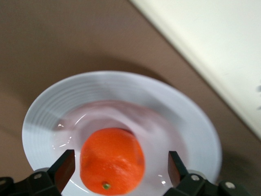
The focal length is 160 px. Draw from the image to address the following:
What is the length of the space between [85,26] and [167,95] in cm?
9.9

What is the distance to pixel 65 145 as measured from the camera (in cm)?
19.7

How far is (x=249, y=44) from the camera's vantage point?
0.437ft

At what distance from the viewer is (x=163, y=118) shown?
16.2 cm

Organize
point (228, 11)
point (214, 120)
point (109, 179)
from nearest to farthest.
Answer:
1. point (228, 11)
2. point (109, 179)
3. point (214, 120)

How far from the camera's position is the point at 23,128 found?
16.9 cm

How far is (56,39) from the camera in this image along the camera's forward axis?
153mm

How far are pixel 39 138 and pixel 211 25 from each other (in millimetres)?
209

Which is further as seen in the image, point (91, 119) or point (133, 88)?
point (91, 119)

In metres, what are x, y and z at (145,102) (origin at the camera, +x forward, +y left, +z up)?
(0.149, -0.013, -0.002)

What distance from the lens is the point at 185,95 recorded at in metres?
0.16

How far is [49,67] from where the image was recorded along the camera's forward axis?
0.551ft

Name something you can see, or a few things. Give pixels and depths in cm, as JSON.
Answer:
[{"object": "pale plate", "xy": [122, 87], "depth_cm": 14.2}, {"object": "orange", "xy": [112, 161], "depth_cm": 14.7}]

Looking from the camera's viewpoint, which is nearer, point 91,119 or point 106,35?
point 106,35

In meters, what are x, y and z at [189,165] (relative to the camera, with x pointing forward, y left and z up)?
(0.179, -0.066, -0.075)

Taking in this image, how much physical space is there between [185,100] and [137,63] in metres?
0.06

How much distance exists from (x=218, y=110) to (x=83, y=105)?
0.14 meters

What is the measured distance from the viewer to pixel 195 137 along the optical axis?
0.522 feet
